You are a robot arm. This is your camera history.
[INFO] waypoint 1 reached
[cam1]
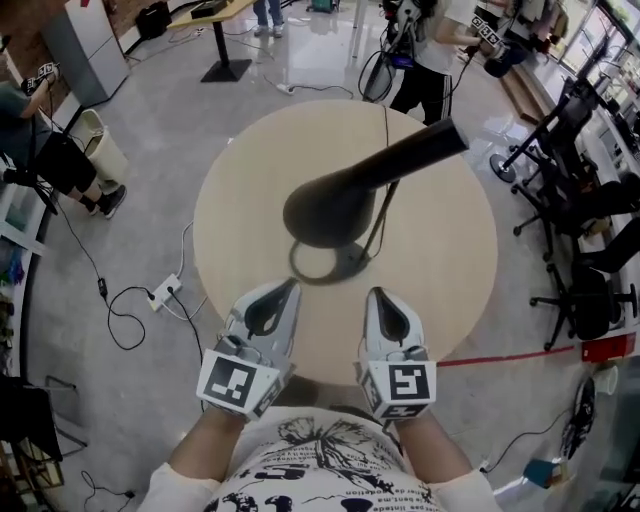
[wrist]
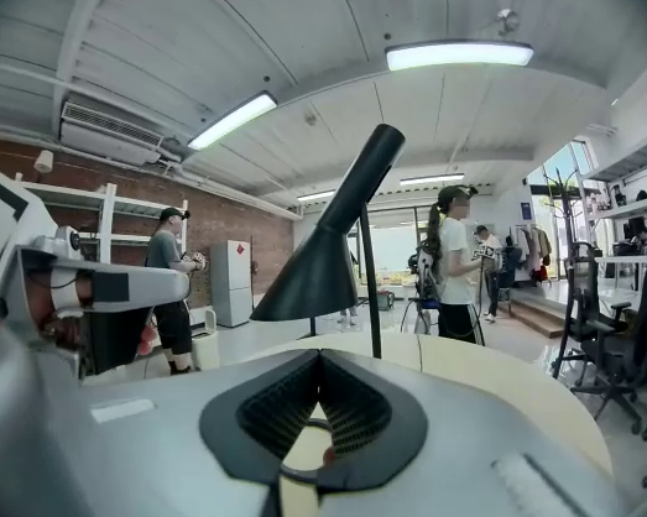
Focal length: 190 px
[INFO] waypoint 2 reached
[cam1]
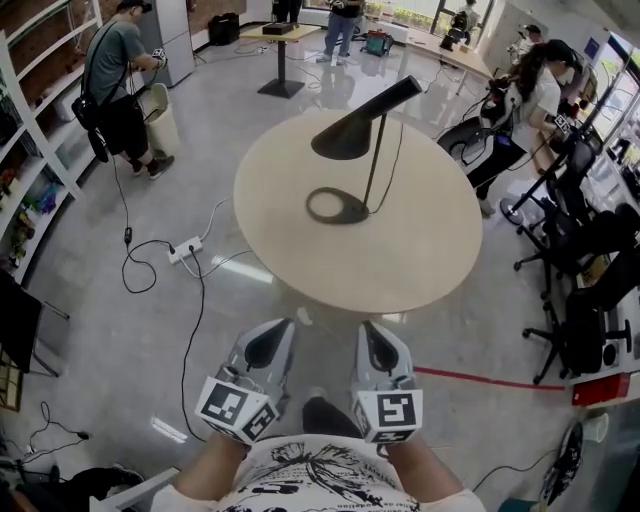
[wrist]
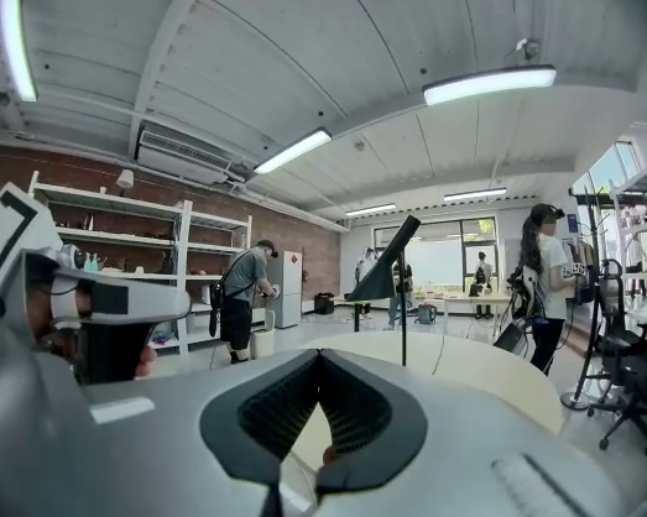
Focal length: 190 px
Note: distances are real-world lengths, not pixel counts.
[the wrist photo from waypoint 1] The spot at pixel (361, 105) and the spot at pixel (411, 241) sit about 10.8 ft from each other.
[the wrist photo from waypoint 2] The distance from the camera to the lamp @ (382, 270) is 1.7 ft.
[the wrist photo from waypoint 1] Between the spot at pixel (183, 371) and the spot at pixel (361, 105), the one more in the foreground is the spot at pixel (183, 371).
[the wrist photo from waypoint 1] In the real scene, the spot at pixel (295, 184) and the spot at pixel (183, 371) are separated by 11.0 ft, point to point.
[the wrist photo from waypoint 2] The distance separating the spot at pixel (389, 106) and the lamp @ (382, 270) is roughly 5.9 ft.
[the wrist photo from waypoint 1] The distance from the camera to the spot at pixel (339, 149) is 8.4 ft.
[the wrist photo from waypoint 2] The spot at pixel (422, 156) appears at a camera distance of 7.6 ft.
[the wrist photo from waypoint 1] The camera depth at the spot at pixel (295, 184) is 11.4 ft.
